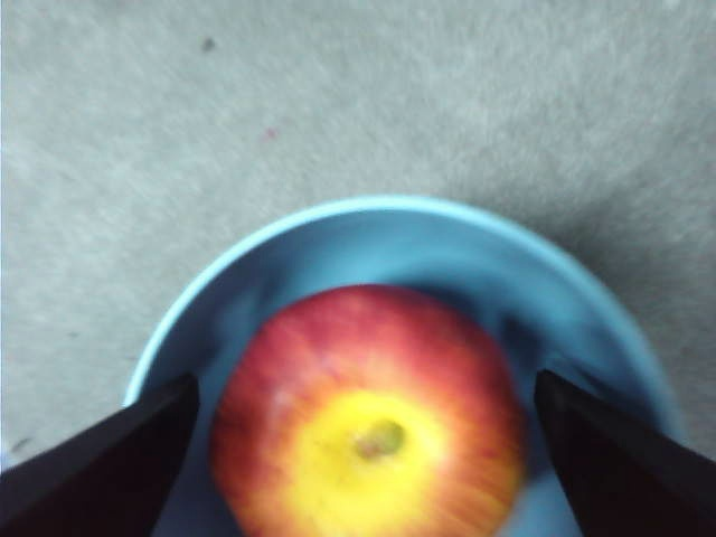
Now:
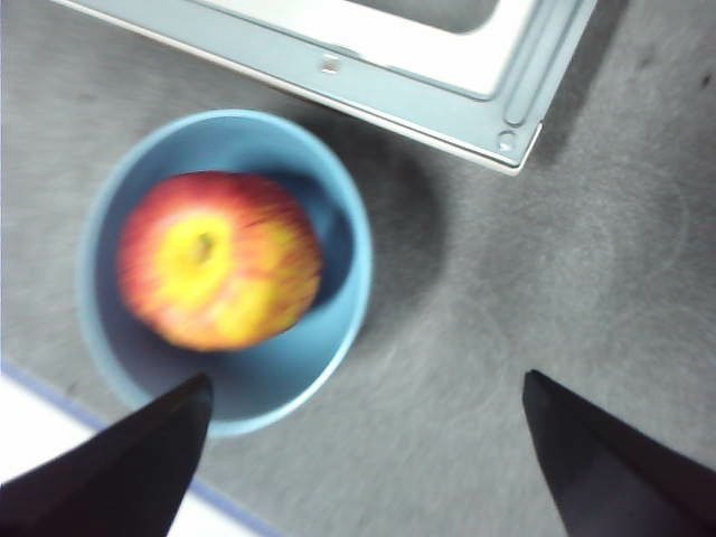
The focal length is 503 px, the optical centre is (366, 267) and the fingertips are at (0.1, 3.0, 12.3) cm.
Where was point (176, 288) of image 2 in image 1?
[315, 496]
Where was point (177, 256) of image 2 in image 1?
[339, 439]
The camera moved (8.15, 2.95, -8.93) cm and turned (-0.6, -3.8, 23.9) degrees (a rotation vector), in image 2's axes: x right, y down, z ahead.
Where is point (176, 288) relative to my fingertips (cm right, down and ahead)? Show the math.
Match in image 1: (315, 496)
Lens distortion: small
Without the rotation = (315, 496) rotated by (0.6, 3.8, -23.9) degrees = (443, 484)
Parallax in x = 443 - 176 = 267 px
Pixels from centre = 443 - 366 = 77 px
Depth = (focal length * move right - pixels from centre * move ahead) / parallax = (503 * 8.15 - 77 * (-8.93)) / 267 = (4099.45 - (-687.61)) / 267 = 4787.06 / 267 = 17.9 cm
Right of the camera = (x - centre x) * depth / focal length = (176 - 366) * 17.9 / 503 = -6.8 cm
Down from the camera = (y - centre y) * depth / focal length = (288 - 267) * 17.9 / 503 = 0.7 cm
Offset = (right, down, depth) - fingertips = (-6.8, 0.7, 17.9) - (0.1, 3.0, 12.3) = (-6.9, -2.3, 5.6) cm
Would closing now pinch that exact spot? no
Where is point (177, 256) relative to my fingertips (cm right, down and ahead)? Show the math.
Match in image 1: (339, 439)
Lens distortion: small
Without the rotation = (339, 439) rotated by (0.6, 3.8, -23.9) degrees = (442, 423)
Parallax in x = 442 - 177 = 265 px
Pixels from centre = 442 - 366 = 76 px
Depth = (focal length * move right - pixels from centre * move ahead) / parallax = (503 * 8.15 - 76 * (-8.93)) / 265 = (4099.45 - (-678.68)) / 265 = 4778.13 / 265 = 18.0 cm
Right of the camera = (x - centre x) * depth / focal length = (177 - 366) * 18.0 / 503 = -6.8 cm
Down from the camera = (y - centre y) * depth / focal length = (256 - 267) * 18.0 / 503 = -0.4 cm
Offset = (right, down, depth) - fingertips = (-6.8, -0.4, 18.0) - (0.1, 3.0, 12.3) = (-6.9, -3.4, 5.7) cm
Would closing now pinch that exact spot? no
